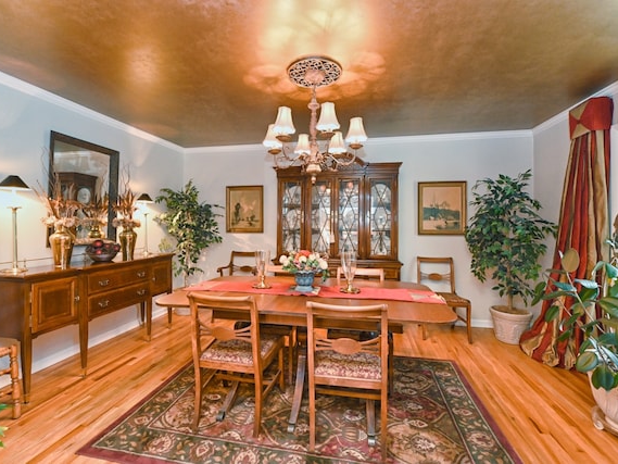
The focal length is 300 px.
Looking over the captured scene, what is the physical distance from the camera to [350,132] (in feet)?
7.65

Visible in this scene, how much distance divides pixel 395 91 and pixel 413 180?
161cm

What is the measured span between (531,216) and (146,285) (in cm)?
448

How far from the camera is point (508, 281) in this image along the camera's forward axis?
3.28m

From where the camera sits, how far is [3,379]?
2.46 meters

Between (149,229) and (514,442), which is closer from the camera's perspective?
(514,442)

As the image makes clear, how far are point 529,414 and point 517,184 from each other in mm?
2479

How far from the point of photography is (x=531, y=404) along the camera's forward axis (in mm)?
2180

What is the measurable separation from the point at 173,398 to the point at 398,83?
3062 millimetres

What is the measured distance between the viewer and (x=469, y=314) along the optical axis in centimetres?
333

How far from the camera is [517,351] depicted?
10.2 feet

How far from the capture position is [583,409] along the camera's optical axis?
6.95ft

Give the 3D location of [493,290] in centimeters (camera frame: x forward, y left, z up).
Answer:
(384, -237, -75)

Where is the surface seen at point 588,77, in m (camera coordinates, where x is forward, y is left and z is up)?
(2.41, -2.26, 1.25)

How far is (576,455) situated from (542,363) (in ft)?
4.26

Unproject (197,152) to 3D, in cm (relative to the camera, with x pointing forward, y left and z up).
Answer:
(472, 171, 122)

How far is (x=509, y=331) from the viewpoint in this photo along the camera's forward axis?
3.29m

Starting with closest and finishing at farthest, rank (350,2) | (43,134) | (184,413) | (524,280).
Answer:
(350,2), (184,413), (43,134), (524,280)

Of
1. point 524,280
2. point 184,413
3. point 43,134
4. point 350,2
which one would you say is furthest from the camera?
point 524,280

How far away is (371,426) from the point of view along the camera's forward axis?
6.09 ft

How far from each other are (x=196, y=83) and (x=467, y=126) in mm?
3034

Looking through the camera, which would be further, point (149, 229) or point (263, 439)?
point (149, 229)

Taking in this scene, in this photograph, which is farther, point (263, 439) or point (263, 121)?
point (263, 121)
